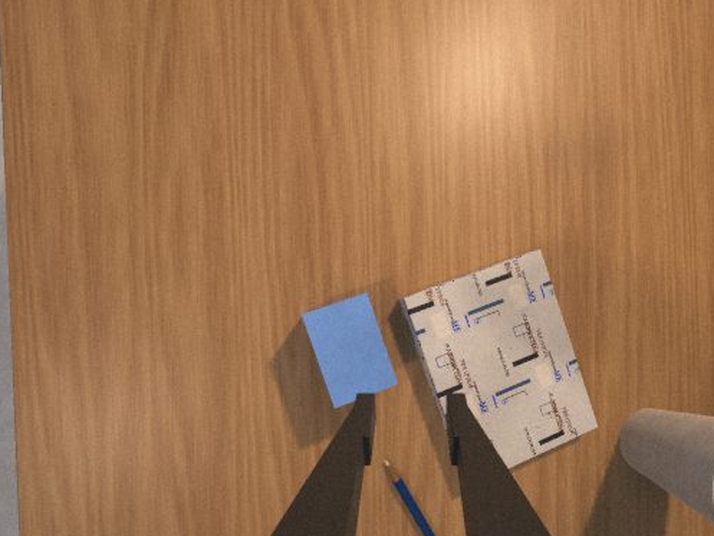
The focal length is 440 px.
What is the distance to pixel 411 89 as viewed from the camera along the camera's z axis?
389 millimetres

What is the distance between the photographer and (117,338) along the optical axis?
0.350 m

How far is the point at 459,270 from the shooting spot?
1.236 feet

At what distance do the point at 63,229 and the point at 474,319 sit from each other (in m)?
0.314

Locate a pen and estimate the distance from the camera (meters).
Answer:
(420, 520), 0.345 meters

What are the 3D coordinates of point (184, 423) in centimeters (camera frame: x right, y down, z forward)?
(-12.9, 12.0, 34.7)

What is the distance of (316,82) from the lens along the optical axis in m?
0.382

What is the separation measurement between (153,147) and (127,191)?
0.039 metres

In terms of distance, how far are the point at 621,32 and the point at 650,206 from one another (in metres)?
0.164

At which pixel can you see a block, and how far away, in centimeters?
[349,349], 31.4 centimeters

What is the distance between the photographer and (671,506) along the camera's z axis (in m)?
0.371

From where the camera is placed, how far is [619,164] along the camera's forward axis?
0.400 m

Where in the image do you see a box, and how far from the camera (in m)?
[503, 355], 0.351 m

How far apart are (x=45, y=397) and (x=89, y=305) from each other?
0.072 metres

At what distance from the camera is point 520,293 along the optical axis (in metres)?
0.357

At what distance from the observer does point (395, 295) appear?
37.0 cm

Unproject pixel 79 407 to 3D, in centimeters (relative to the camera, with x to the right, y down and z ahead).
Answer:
(-19.9, 10.4, 34.3)
